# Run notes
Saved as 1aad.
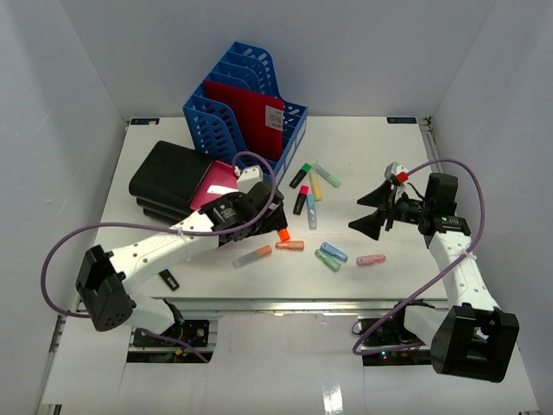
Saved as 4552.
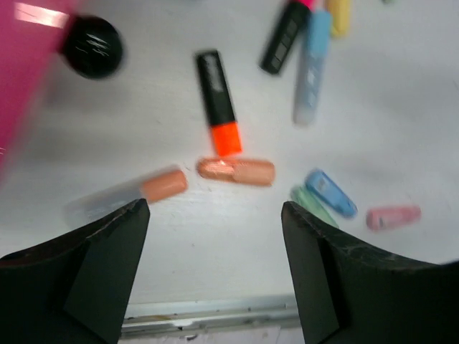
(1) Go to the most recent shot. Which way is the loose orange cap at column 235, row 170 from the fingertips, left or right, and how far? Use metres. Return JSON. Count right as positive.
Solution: {"right_m": 0.016}
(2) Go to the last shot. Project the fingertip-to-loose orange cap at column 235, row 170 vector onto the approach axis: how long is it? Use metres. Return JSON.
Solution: {"answer_m": 0.108}
